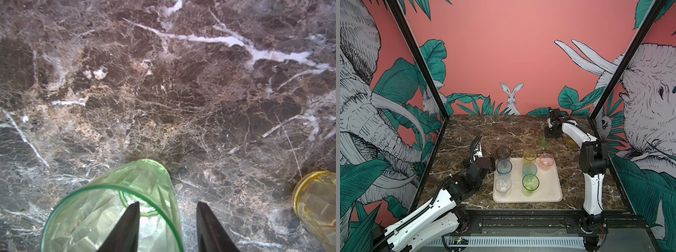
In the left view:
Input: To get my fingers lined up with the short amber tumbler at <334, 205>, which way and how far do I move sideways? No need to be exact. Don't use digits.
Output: Fourteen centimetres to the right.
